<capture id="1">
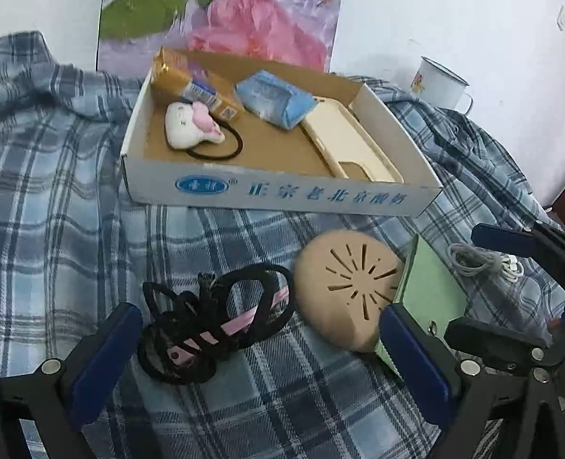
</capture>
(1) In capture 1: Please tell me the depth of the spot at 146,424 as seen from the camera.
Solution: approximately 91 mm
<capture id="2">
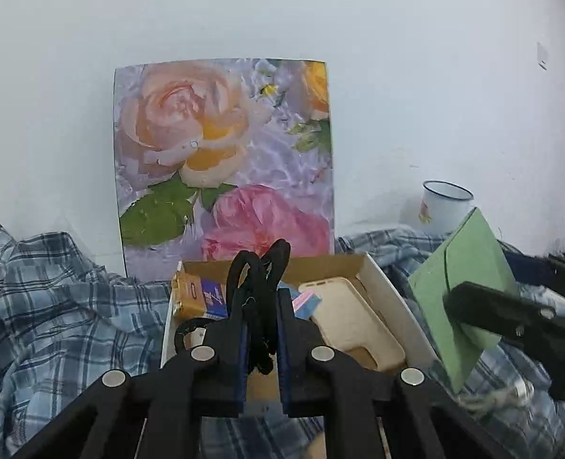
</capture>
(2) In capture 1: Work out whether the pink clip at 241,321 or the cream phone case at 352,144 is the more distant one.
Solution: the cream phone case
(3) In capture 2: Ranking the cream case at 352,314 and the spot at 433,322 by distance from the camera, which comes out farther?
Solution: the cream case at 352,314
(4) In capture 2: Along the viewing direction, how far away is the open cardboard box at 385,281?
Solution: approximately 327 mm
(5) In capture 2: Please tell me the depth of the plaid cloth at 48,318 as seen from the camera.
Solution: approximately 249 mm
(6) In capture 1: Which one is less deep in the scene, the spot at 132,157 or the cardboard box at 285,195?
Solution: the spot at 132,157
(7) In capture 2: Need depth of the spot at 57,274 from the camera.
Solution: approximately 291 mm
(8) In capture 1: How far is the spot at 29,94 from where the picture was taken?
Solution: approximately 176 mm
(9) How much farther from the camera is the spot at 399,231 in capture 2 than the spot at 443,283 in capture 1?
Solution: 269 mm
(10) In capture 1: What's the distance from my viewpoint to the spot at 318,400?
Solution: approximately 129 mm
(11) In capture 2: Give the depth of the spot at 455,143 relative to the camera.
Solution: approximately 586 mm
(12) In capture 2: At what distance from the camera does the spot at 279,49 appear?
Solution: approximately 391 mm
